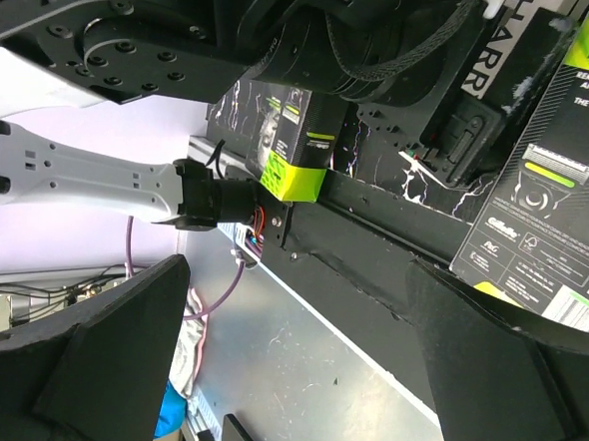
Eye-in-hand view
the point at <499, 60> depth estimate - 25 cm
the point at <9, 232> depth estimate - 68 cm
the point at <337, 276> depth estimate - 43 cm
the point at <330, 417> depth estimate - 44 cm
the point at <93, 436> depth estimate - 8 cm
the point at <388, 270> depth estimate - 37 cm
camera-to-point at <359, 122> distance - 41 cm
